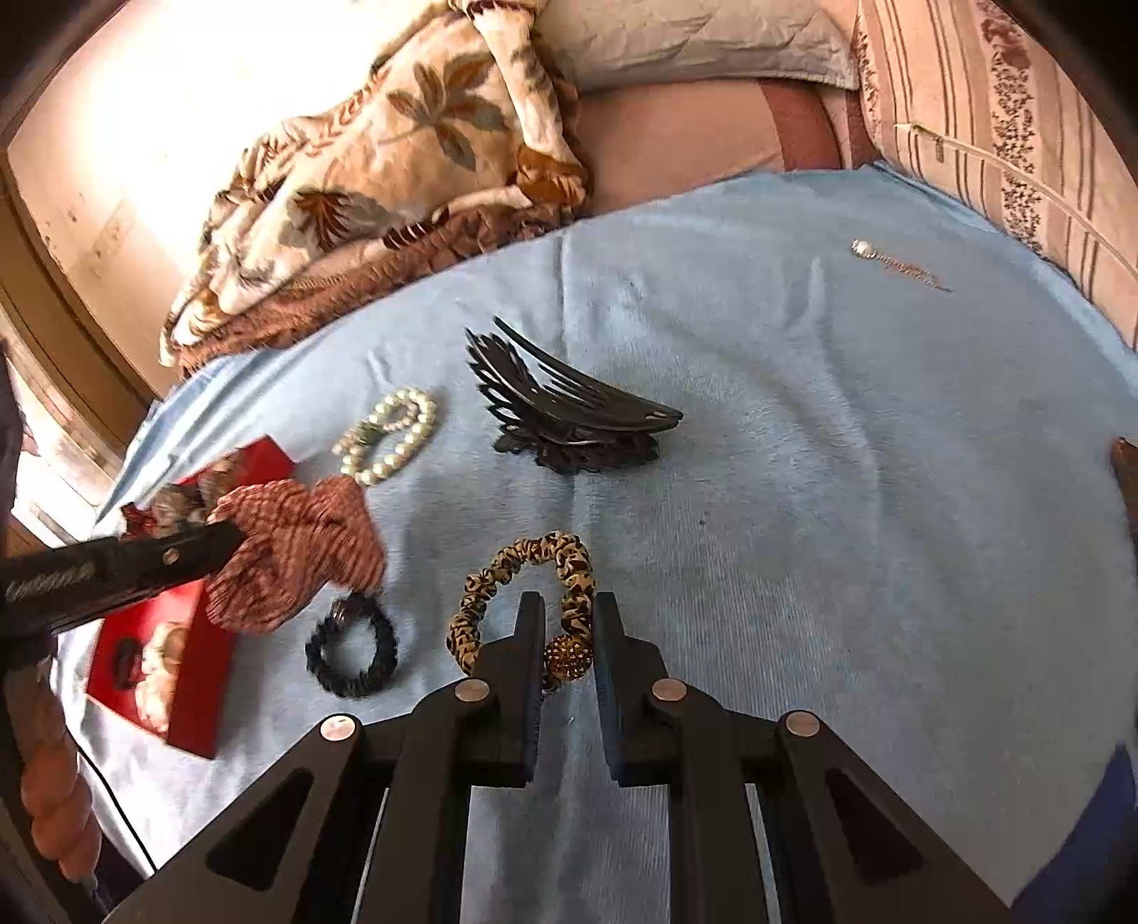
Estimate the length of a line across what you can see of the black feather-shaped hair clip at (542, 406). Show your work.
True size ≈ 9.1 cm
Opposite edges: (475, 372), (648, 461)
Size in the image = √((648 - 475)² + (461 - 372)²) = 195 px
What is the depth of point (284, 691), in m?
0.18
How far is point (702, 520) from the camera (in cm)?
16.7
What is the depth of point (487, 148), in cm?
36.9
